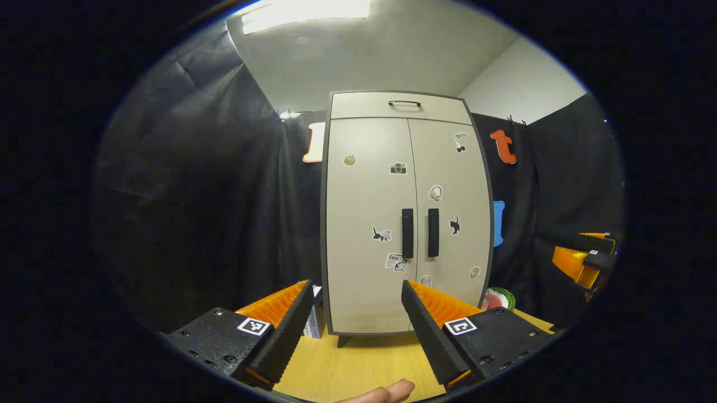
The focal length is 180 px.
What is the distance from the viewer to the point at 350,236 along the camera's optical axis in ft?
1.501

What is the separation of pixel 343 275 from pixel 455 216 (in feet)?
1.172

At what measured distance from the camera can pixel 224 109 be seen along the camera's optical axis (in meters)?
0.417

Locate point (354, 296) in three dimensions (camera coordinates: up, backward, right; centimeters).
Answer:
(-29.3, -44.3, -0.9)

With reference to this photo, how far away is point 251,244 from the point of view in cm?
69.7

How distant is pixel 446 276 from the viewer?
430 millimetres

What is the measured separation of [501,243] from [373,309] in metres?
0.815

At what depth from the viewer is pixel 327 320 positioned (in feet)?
1.431

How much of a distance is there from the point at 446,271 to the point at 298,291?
45.0cm

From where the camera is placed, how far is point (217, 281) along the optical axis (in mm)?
435

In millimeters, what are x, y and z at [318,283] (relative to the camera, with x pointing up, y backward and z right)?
(-500, -892, -220)

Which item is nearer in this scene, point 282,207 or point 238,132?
point 238,132

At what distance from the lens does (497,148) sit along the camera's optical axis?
0.795m

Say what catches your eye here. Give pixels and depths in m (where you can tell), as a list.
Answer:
- shoe cabinet [408,212]: 0.423 m
- tabletop [358,366]

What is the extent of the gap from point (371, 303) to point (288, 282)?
630mm

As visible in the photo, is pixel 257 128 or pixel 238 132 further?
pixel 257 128

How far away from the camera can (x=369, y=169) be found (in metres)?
0.475
